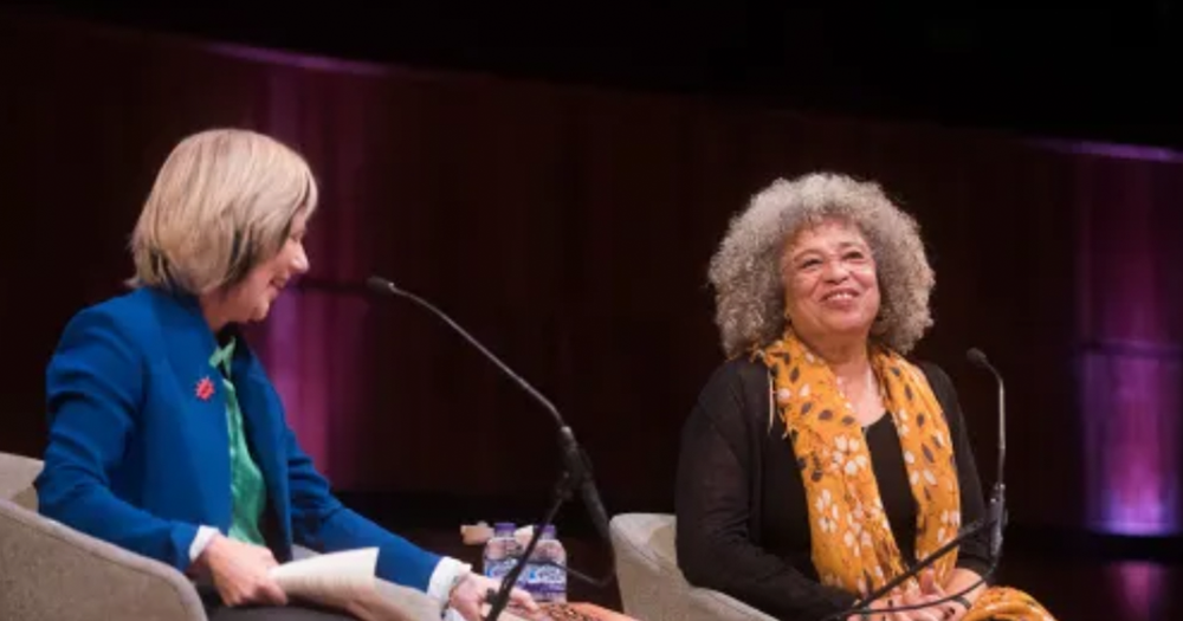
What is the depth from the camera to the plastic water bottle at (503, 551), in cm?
721.9
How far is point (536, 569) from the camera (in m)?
6.88
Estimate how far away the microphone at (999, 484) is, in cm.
583.6
